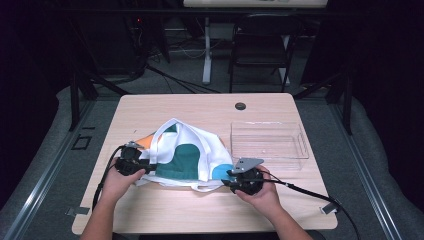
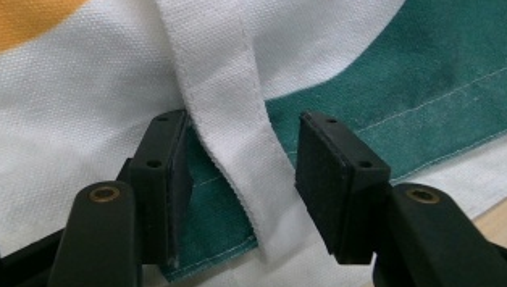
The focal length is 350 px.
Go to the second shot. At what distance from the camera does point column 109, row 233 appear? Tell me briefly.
I'd say 2.3 in.
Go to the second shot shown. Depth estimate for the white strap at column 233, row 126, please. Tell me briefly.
Maybe 3.9 in.
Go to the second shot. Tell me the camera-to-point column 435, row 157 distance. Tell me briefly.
About 5.5 in.
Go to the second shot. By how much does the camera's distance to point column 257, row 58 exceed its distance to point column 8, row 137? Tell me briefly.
Looks like 1.1 in.
